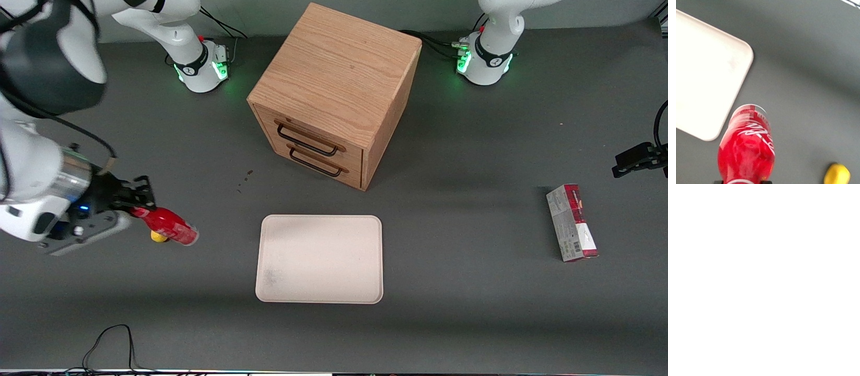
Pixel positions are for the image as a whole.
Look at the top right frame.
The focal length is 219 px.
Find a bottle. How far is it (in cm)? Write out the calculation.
Location: (746, 163)
Edge pixels: (719, 170), (771, 171)
Size in pixels = sqrt((771 - 719)^2 + (171 - 170)^2) = 52 px
Actual size ≈ 4.0 cm
Distance = focal length * actual size / size in pixels = 219 * 4.0 / 52 = 16.8 cm
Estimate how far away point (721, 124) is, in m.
0.568
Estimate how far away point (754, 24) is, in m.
0.531
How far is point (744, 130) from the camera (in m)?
0.178
